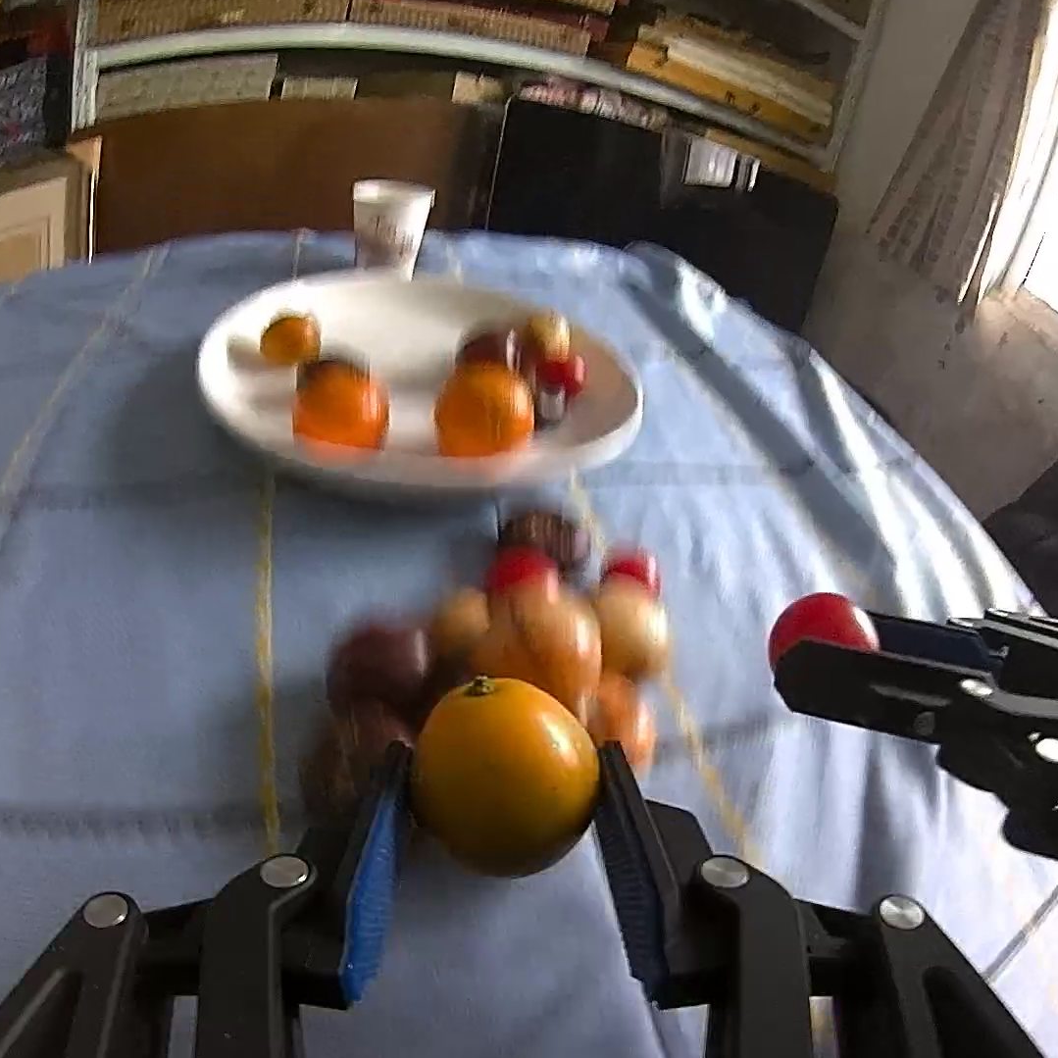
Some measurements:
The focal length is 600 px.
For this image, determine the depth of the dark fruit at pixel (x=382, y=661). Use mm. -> About 183 mm
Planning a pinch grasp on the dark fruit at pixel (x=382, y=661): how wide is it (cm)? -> About 3.3 cm
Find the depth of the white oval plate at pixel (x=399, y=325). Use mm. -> About 390 mm
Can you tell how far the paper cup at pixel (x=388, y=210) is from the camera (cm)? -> About 41.9 cm
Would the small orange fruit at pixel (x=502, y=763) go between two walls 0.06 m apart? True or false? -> True
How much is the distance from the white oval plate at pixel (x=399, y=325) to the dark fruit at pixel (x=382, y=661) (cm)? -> About 30.3 cm
